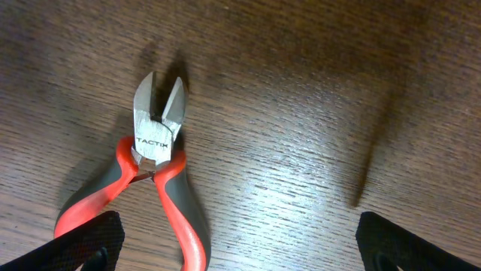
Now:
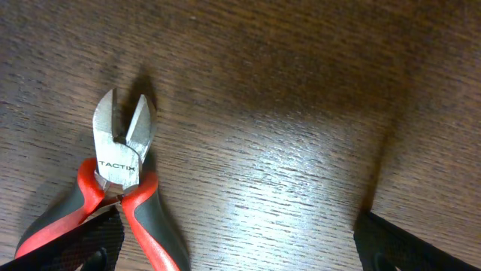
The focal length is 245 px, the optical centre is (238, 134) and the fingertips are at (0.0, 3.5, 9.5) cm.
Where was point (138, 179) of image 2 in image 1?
[170, 155]
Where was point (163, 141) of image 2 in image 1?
[192, 123]
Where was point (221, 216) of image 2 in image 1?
[241, 195]
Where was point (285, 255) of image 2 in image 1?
[299, 236]
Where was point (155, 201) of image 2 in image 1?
[183, 178]
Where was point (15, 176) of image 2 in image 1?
[58, 152]
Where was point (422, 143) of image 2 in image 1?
[435, 129]
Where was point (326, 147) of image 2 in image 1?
[343, 131]
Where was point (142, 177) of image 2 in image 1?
[173, 154]
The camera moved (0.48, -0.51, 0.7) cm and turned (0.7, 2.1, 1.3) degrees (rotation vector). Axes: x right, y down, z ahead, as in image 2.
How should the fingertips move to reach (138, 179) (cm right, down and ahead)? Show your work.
In image 1: (170, 155)
Lens distortion: small
With the camera's turn undone = (170, 155) rotated by (-0.7, -2.1, -1.3) degrees = (161, 160)
Shift in x = 161 − 138 = 23 px
Pixels from centre = 161 − 238 = -77 px
Depth = (focal length × move right − pixels from centre × move ahead) ÷ shift = (245 × 0.48 − (-77) × 0.7) ÷ 23 = (117.6 − (-53.9)) ÷ 23 = 171.5 ÷ 23 = 7.5 cm
Right of the camera = (x − centre x) × depth ÷ focal length = (138 − 238) × 7.5 ÷ 245 = -3.1 cm
Down from the camera = (y − centre y) × depth ÷ focal length = (179 − 134) × 7.5 ÷ 245 = 1.4 cm
From the fingertips = (right, down, depth) − fingertips = (-3.1, 1.4, 7.5) − (0.0, 3.5, 9.5) = (-3.1, -2.1, -2.0) cm
Would the fingertips close on that exact spot? no
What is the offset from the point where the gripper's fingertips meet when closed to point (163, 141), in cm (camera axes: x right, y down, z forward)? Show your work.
In image 1: (192, 123)
Lens distortion: small
With the camera's turn undone = (192, 123) rotated by (-0.7, -2.1, -1.3) degrees = (182, 127)
Shift in x = 182 − 163 = 19 px
Pixels from centre = 182 − 238 = -56 px
Depth = (focal length × move right − pixels from centre × move ahead) ÷ shift = (245 × 0.48 − (-56) × 0.7) ÷ 19 = (117.6 − (-39.2)) ÷ 19 = 156.8 ÷ 19 = 8.3 cm
Right of the camera = (x − centre x) × depth ÷ focal length = (163 − 238) × 8.3 ÷ 245 = -2.5 cm
Down from the camera = (y − centre y) × depth ÷ focal length = (141 − 134) × 8.3 ÷ 245 = 0.2 cm
From the fingertips = (right, down, depth) − fingertips = (-2.5, 0.2, 8.3) − (0.0, 3.5, 9.5) = (-2.5, -3.3, -1.2) cm
Would the fingertips close on that exact spot? no
